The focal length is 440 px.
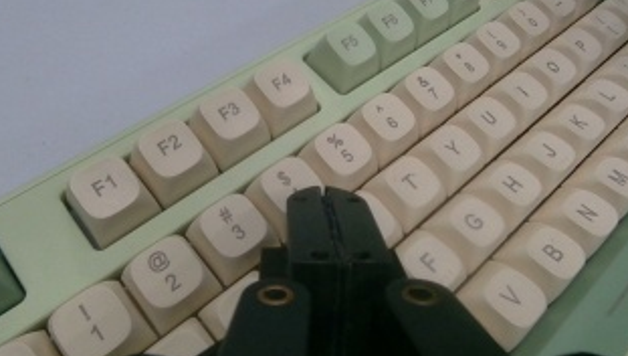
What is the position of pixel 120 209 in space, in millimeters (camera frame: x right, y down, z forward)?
(-47, 8, 102)

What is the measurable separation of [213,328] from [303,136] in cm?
6.1

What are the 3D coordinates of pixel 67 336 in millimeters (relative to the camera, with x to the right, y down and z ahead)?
(-52, 33, 86)

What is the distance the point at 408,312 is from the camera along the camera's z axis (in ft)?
0.213

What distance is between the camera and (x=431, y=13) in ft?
0.519

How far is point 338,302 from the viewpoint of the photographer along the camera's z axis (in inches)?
2.91

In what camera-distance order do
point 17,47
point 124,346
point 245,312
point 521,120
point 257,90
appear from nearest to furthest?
1. point 245,312
2. point 124,346
3. point 257,90
4. point 521,120
5. point 17,47

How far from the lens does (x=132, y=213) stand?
10.5 centimetres

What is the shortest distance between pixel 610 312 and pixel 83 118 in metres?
0.177

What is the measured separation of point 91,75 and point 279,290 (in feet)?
0.479

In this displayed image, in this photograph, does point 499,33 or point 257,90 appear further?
point 499,33

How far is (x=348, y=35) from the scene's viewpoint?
14.3 centimetres

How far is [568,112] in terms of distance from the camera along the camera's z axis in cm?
15.0

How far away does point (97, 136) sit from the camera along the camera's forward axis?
157 mm

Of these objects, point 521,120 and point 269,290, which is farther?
point 521,120

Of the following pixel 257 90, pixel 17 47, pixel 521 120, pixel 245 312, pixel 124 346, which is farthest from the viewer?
pixel 17 47

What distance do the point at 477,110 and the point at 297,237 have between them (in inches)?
3.51

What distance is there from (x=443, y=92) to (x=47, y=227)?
120 mm

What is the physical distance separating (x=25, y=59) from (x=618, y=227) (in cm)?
22.0

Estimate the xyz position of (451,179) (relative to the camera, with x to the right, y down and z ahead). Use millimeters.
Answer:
(39, 0, 129)

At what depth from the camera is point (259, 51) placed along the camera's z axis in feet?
0.630

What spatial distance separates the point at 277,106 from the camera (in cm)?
12.6

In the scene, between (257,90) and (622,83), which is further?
(622,83)
